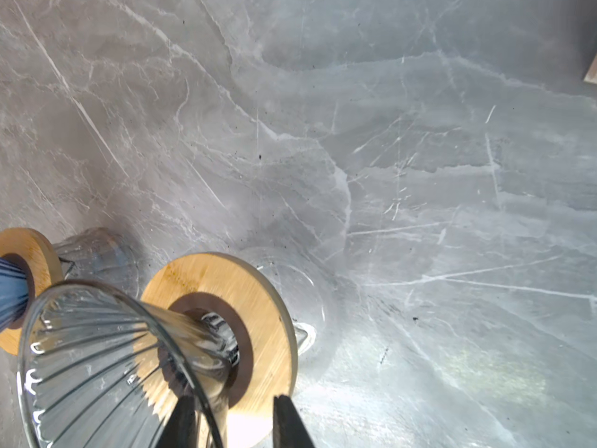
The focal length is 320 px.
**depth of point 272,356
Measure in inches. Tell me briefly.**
The distance from the camera to point 272,356 is 6.1 inches.

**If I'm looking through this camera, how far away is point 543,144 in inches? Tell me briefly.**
The camera's distance to point 543,144 comes out to 9.5 inches.

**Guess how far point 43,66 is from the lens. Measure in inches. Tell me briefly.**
The scene depth at point 43,66 is 14.5 inches.

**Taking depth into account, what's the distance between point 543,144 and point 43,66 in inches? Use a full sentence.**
The actual distance between point 543,144 and point 43,66 is close to 20.8 inches.

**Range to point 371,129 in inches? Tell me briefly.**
Judging by eye, point 371,129 is 10.5 inches from the camera.

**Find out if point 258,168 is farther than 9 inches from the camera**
Yep.

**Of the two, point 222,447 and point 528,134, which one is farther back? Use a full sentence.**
In this photo, of point 222,447 and point 528,134, the more distant one is point 528,134.

